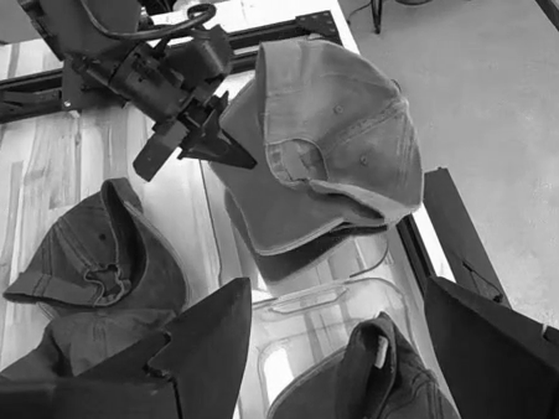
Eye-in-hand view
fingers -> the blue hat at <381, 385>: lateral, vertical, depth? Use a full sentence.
Getting the fingertips onto the blue hat at <381, 385> requires moving 5.8 cm to the right, 21.4 cm down and 20.0 cm forward.
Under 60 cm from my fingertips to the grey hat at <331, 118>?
Yes.
